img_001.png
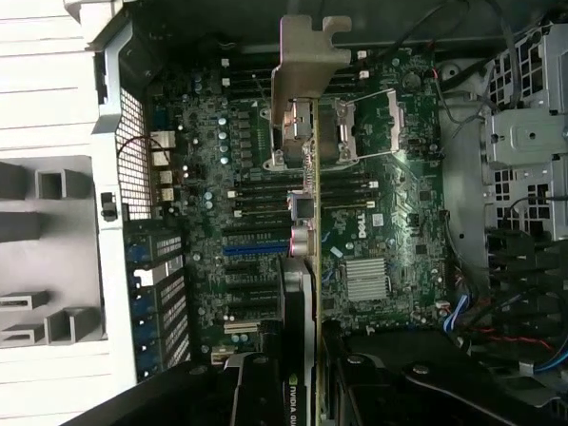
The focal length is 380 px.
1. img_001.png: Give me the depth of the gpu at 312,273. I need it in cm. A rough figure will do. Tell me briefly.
15 centimetres.
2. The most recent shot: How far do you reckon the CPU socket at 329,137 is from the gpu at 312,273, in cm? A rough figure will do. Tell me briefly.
About 28 centimetres, straight-line.
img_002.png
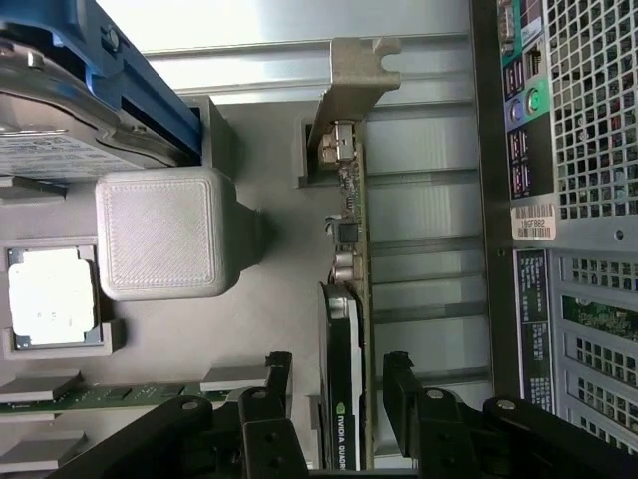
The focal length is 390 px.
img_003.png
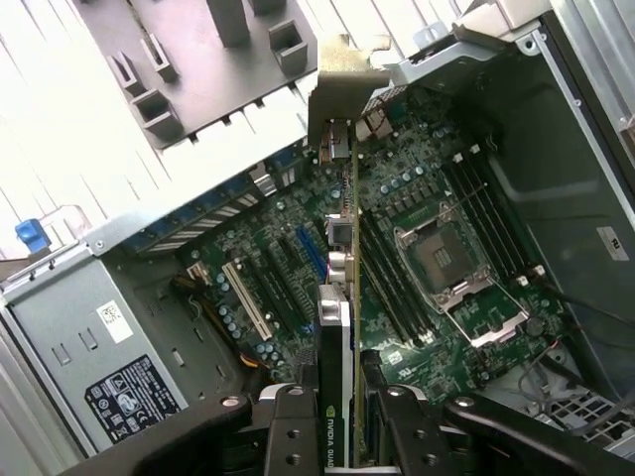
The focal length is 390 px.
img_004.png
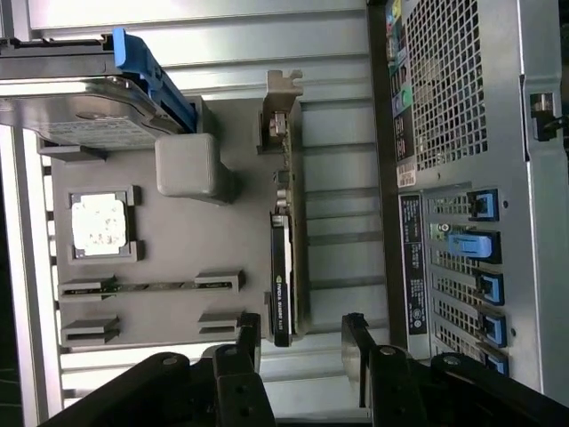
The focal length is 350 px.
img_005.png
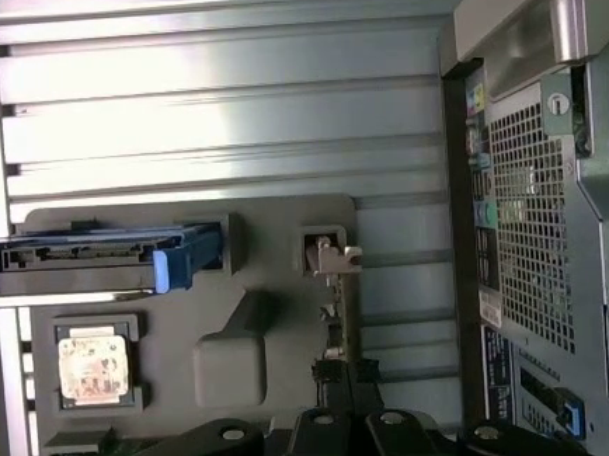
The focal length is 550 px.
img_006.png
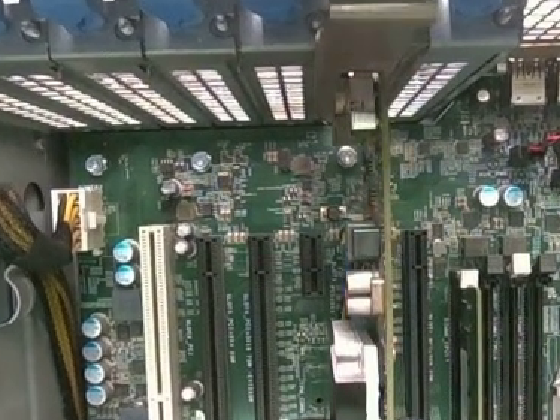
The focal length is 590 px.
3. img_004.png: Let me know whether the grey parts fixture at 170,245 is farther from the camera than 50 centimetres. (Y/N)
N
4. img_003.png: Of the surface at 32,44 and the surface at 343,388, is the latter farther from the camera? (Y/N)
N
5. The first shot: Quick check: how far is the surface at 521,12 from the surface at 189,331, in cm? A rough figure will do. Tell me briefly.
46 centimetres or so.
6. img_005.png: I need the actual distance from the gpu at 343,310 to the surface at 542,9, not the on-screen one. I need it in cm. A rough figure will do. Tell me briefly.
Roughly 17 centimetres.
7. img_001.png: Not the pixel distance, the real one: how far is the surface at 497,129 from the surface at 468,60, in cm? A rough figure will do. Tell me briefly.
roughly 15 centimetres
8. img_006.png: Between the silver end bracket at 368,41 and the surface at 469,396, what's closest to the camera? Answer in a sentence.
I'd say the silver end bracket at 368,41.
